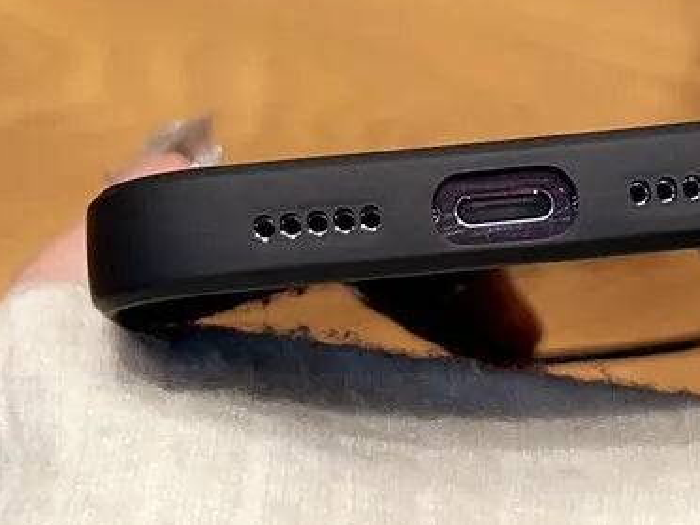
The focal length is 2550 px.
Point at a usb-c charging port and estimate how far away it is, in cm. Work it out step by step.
Pixel: (505, 206)
Edge pixels: (431, 211), (576, 198)
Size in pixels = sqrt((576 - 431)^2 + (211 - 198)^2) = 146 px
Actual size ≈ 1.3 cm
Distance from the camera = focal length * actual size / size in pixels = 2550 * 1.3 / 146 = 22.7 cm
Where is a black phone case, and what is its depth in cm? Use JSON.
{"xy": [414, 207], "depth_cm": 23.2}
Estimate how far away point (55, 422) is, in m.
0.253
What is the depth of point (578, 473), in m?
0.260
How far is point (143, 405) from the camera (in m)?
0.254
